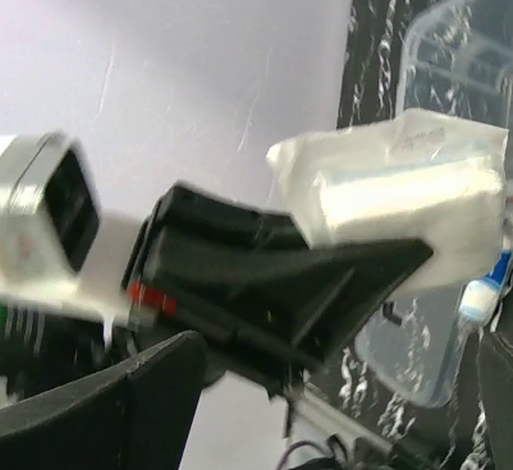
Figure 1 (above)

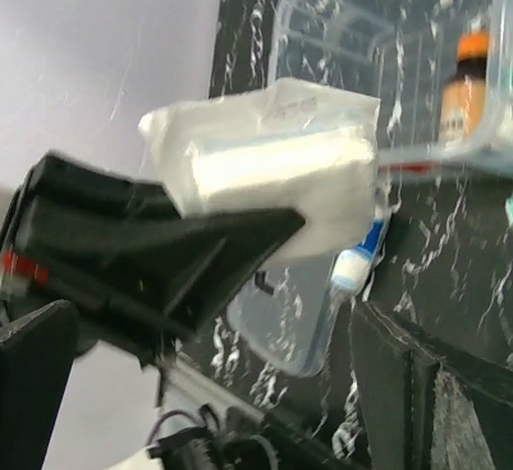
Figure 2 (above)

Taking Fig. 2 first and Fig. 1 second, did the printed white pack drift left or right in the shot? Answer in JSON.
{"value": "right"}
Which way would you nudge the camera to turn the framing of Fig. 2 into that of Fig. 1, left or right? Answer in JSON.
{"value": "left"}
